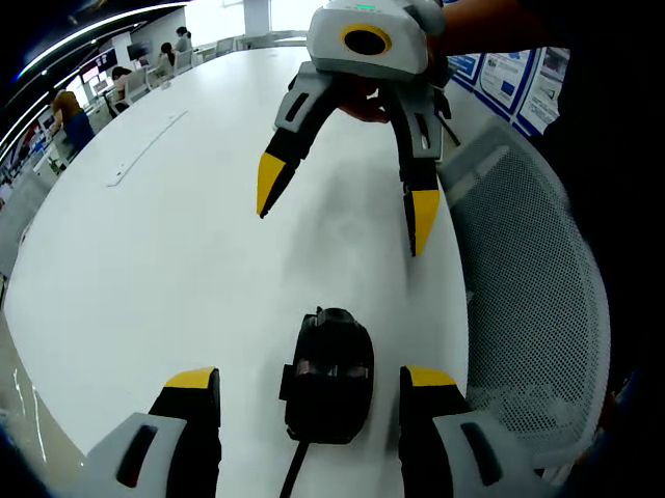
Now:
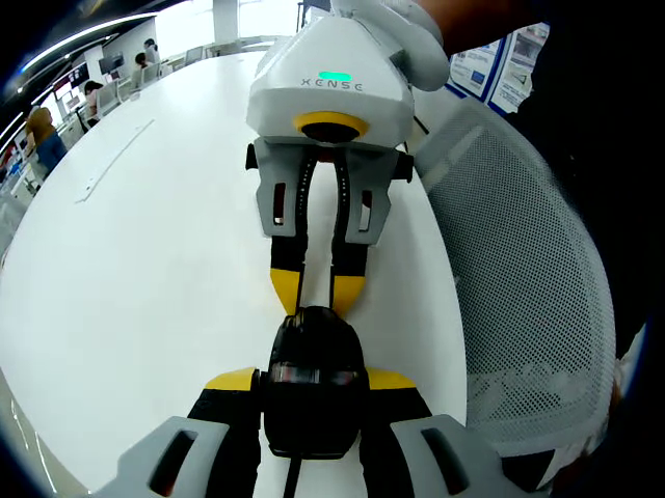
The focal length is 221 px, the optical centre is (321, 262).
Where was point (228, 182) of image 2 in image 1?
hidden
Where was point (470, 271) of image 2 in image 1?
[483, 289]
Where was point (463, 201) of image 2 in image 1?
[483, 219]
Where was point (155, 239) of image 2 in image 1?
[186, 227]
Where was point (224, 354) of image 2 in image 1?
[246, 342]
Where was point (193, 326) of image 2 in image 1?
[219, 314]
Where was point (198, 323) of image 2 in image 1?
[224, 311]
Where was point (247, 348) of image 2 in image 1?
[269, 339]
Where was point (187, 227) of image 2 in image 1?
[219, 220]
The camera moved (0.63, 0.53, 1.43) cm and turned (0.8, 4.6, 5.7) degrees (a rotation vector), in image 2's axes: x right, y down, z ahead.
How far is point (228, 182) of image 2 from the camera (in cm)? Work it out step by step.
Match in image 1: hidden, so can't triangulate
Depth: about 24.4 cm
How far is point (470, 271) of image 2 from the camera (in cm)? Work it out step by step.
Match in image 1: (483, 289)
Lens distortion: too large to triangulate
Depth: about 22.2 cm
